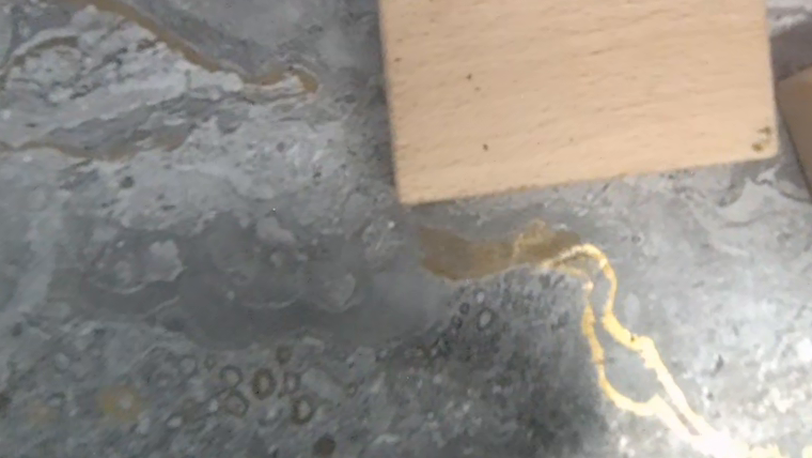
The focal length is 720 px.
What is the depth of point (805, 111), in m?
0.119
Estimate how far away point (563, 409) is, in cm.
11.9
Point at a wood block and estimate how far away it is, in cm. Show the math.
Pixel: (607, 75)
Edges: (388, 98), (769, 61)
Apparent span = sqrt((769 - 388)^2 + (98 - 61)^2) = 383 px
Physical span ≈ 5.8 cm
Depth = focal length * physical span / apparent span = 720 * 5.8 / 383 = 10.9 cm
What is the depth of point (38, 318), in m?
0.108
